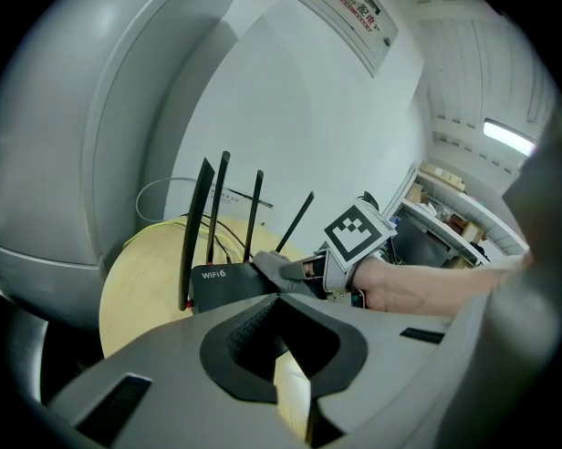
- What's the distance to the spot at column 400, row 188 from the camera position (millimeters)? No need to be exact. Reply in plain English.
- Looks like 1455 millimeters.
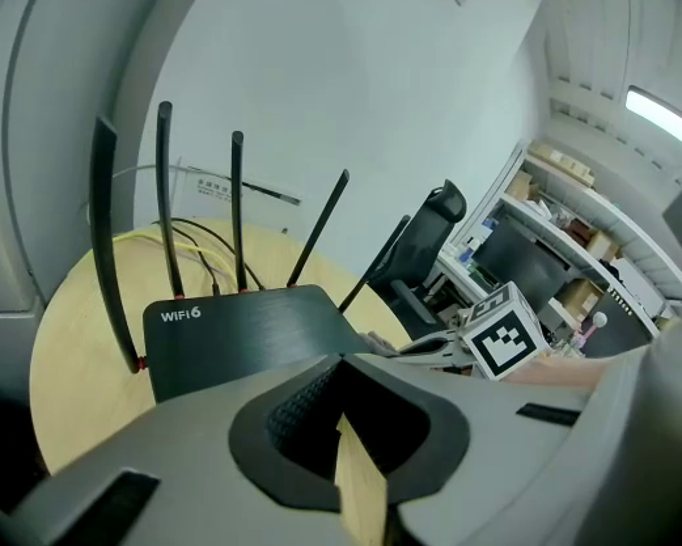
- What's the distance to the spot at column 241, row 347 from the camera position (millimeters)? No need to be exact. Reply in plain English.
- Looks like 188 millimeters.
